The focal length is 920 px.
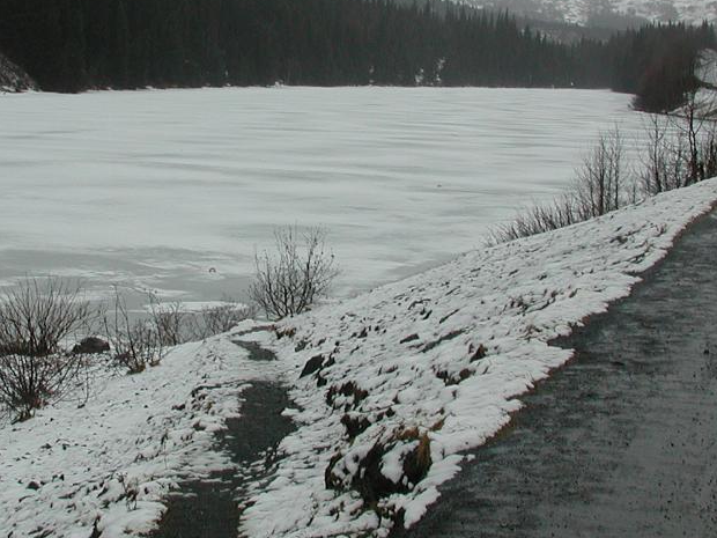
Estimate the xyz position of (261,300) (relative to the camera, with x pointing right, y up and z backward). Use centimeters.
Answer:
(-161, -50, -1531)

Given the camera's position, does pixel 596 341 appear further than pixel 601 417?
Yes

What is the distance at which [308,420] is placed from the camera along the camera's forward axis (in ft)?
25.6

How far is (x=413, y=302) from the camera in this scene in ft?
38.1

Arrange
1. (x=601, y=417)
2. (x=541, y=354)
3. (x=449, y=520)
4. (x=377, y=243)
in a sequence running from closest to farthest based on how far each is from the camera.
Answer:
(x=449, y=520), (x=601, y=417), (x=541, y=354), (x=377, y=243)

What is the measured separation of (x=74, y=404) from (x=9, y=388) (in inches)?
35.7

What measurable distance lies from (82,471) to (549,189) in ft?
80.6

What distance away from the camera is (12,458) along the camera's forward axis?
8.27m

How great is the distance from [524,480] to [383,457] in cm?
94

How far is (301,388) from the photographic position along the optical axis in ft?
29.2

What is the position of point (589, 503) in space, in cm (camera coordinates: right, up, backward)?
(115, -117, -500)

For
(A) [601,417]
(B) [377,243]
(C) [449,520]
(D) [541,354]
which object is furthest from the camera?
(B) [377,243]

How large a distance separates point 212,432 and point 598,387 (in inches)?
117

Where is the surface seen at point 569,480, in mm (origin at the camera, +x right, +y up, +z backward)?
(1116, -1121, -5284)

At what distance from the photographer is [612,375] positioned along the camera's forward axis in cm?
713

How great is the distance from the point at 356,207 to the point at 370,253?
545 centimetres

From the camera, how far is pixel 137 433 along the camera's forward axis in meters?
8.09

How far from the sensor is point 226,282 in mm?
16791

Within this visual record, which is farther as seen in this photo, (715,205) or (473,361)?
(715,205)

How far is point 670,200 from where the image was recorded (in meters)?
18.2

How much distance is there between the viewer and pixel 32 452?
27.4ft

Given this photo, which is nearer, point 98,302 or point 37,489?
point 37,489

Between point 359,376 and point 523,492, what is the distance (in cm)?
345
